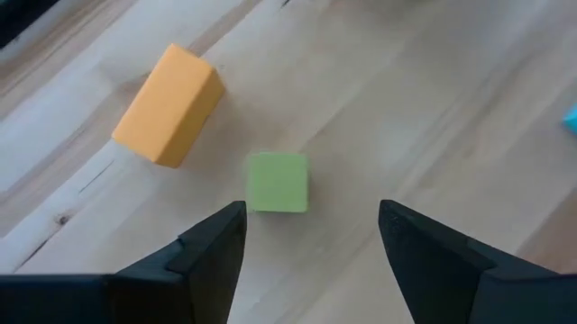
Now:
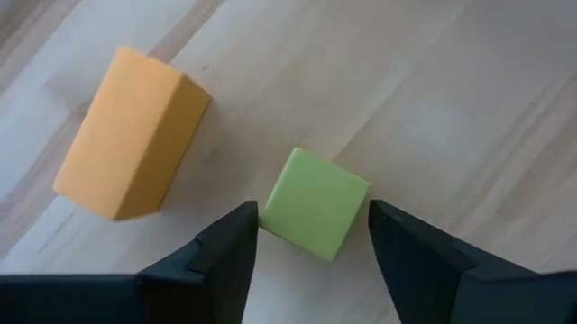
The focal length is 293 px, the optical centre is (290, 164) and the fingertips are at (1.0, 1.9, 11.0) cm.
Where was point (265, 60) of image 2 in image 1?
[267, 66]
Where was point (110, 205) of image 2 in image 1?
[154, 152]
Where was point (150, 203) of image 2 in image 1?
[177, 157]
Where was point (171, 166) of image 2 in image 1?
[194, 134]
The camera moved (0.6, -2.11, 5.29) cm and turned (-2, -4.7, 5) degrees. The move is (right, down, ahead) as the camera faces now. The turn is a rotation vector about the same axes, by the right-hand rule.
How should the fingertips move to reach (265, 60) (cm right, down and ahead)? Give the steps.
Match in image 1: (267, 66)
Lens distortion: small
With the camera's turn undone = (267, 66) rotated by (2, 4.7, -5) degrees = (282, 56)
Shift in x = 282 − 265 = 17 px
Pixels from centre = 282 − 290 = -8 px
Depth = (focal length × move right − pixels from centre × move ahead) ÷ shift = (293 × 0.6 − (-8) × 5.29) ÷ 17 = (175.8 − (-42.32)) ÷ 17 = 218.12 ÷ 17 = 12.8 cm
Right of the camera = (x − centre x) × depth ÷ focal length = (265 − 290) × 12.8 ÷ 293 = -1.1 cm
Down from the camera = (y − centre y) × depth ÷ focal length = (60 − 164) × 12.8 ÷ 293 = -4.5 cm
Offset = (right, down, depth) − fingertips = (-1.1, -4.5, 12.8) − (1.0, 1.9, 11.0) = (-2.1, -6.4, 1.8) cm
Is that point where the fingertips would close? no
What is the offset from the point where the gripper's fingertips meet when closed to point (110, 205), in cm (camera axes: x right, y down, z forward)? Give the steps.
Match in image 1: (154, 152)
Lens distortion: small
With the camera's turn undone = (154, 152) rotated by (2, 4.7, -5) degrees = (181, 153)
Shift in x = 181 − 110 = 71 px
Pixels from centre = 181 − 290 = -109 px
Depth = (focal length × move right − pixels from centre × move ahead) ÷ shift = (293 × 0.6 − (-109) × 5.29) ÷ 71 = (175.8 − (-576.61)) ÷ 71 = 752.41 ÷ 71 = 10.6 cm
Right of the camera = (x − centre x) × depth ÷ focal length = (110 − 290) × 10.6 ÷ 293 = -6.5 cm
Down from the camera = (y − centre y) × depth ÷ focal length = (205 − 164) × 10.6 ÷ 293 = 1.5 cm
Offset = (right, down, depth) − fingertips = (-6.5, 1.5, 10.6) − (1.0, 1.9, 11.0) = (-7.5, -0.4, -0.4) cm
Is that point where the fingertips would close? no
